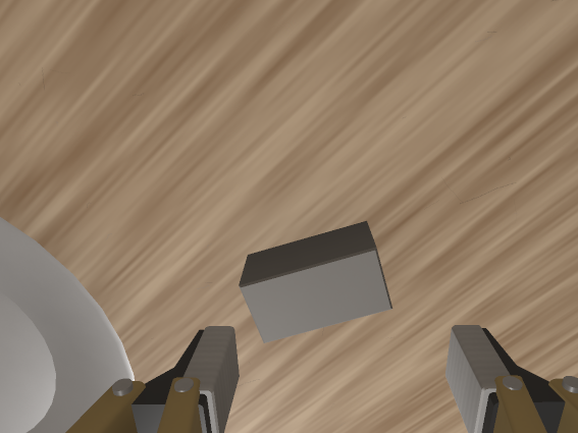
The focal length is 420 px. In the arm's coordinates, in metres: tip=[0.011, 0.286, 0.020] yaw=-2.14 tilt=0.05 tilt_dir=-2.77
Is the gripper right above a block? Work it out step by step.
Block: at (315, 282)
Spot straight below the gripper: (333, 279)
Error right in the picture ≈ -0.008 m
Error up in the picture ≈ -0.001 m
Picture right, in the arm's axes = (cos(yaw), sin(yaw)) = (cos(-2.14), sin(-2.14)) = (-0.539, -0.842)
Picture up, in the arm's axes = (-sin(yaw), cos(yaw)) = (0.842, -0.539)
Move = error right · picture right + error up · picture up = -0.008 · (-0.539, -0.842) + (-0.001) · (0.842, -0.539) = (0.003, 0.007) m
Goal = tip + move = (0.011, 0.286) + (0.003, 0.007) = (0.014, 0.293) m
Length of the move = √(0.003² + 0.007²) = 0.008 m
Lined up (within 0.02 m)? 0.008 < 0.02, so yes
